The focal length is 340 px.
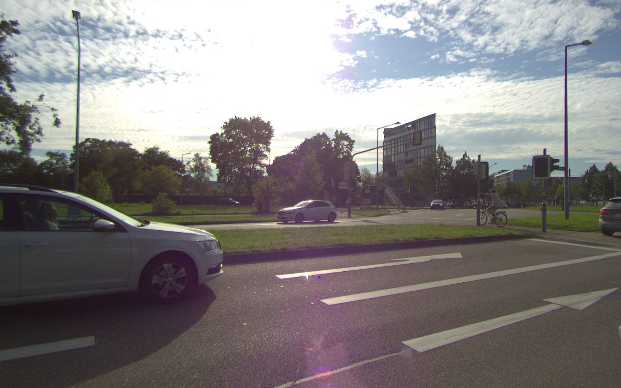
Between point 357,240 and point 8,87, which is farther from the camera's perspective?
point 8,87

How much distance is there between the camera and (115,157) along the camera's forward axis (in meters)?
76.1

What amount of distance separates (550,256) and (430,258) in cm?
291

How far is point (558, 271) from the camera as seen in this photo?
675cm

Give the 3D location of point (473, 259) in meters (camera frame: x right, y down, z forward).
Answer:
(3.68, 1.41, 7.78)

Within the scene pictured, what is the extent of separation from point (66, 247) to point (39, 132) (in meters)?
18.4

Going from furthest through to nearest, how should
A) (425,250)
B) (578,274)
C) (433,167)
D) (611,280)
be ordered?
(433,167) > (425,250) > (578,274) > (611,280)

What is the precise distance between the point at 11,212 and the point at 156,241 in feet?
6.11

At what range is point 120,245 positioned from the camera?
412cm

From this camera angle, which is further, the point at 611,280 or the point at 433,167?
the point at 433,167

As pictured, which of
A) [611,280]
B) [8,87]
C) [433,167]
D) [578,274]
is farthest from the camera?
[433,167]

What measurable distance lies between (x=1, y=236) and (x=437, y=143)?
8097 centimetres

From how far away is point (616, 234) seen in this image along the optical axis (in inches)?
521

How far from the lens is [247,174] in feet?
260

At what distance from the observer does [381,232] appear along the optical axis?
410 inches

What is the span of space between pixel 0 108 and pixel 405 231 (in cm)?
1887

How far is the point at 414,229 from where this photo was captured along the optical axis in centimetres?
1213

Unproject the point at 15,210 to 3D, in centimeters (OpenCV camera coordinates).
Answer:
(-377, 21, 430)

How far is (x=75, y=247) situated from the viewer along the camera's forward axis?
387cm

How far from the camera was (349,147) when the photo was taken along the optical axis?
241 feet

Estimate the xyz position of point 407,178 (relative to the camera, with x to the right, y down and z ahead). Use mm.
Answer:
(19511, -3054, 68723)

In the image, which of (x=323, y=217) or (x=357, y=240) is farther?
(x=323, y=217)

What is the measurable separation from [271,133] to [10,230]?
252 feet
